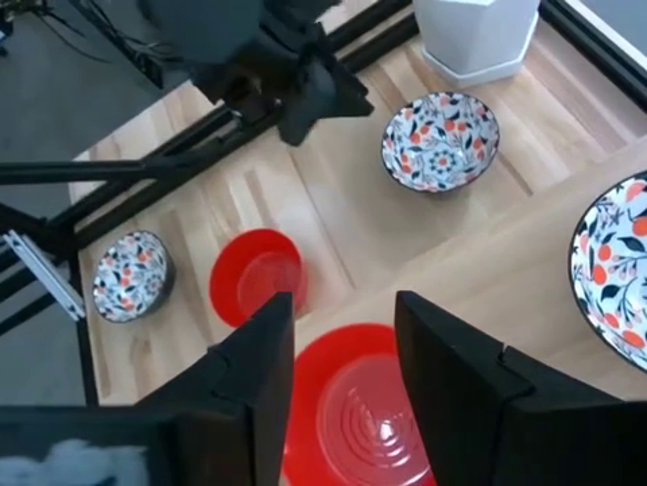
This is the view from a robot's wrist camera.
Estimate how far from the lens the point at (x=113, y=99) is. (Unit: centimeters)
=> 205.9 cm
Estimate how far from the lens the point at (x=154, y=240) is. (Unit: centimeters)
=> 56.7 cm
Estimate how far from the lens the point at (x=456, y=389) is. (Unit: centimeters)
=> 7.5 cm
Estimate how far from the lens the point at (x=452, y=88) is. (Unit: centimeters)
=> 53.4 cm
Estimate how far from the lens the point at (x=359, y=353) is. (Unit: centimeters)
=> 29.0 cm
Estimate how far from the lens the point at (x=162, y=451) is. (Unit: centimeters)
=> 3.3 cm
